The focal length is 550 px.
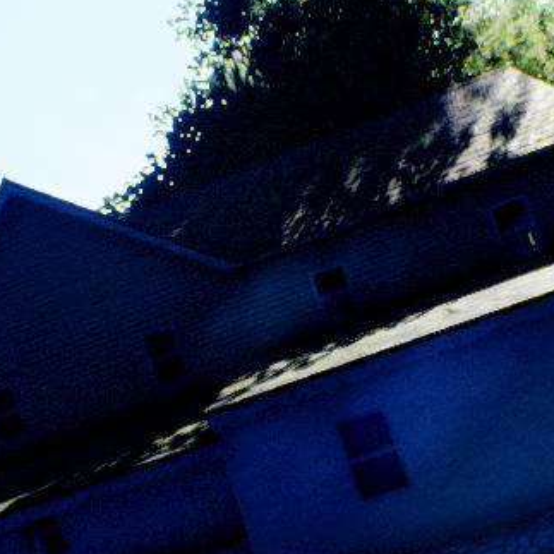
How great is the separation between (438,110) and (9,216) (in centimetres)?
1362

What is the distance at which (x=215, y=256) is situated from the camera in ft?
49.2

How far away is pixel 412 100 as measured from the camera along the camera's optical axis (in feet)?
89.5

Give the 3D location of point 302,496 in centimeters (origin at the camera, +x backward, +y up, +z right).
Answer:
(-934, -391, 47)

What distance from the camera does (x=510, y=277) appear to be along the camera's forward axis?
11681mm

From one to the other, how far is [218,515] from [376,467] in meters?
6.94

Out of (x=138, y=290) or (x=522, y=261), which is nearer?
(x=522, y=261)

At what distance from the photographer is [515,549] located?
736 centimetres

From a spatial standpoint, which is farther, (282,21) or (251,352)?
(282,21)

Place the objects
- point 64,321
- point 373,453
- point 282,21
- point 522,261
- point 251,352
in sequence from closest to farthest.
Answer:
point 373,453, point 522,261, point 251,352, point 64,321, point 282,21

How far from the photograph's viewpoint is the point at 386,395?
9.27 meters

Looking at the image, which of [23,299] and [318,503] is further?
[23,299]

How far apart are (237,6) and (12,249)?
813 inches

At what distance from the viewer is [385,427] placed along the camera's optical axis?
375 inches

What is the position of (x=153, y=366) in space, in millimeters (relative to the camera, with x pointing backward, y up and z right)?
(-15525, -2551, -3362)

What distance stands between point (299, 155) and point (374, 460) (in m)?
13.1

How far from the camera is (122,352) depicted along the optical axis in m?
15.7

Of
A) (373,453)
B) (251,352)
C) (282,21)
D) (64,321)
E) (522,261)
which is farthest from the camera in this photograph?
(282,21)

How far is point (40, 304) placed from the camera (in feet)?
53.8

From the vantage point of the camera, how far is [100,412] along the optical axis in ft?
51.3

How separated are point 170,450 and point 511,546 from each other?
6.07 m

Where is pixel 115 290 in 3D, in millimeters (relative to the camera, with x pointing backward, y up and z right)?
(-15984, -482, -4407)

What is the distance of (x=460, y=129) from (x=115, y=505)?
14.8m
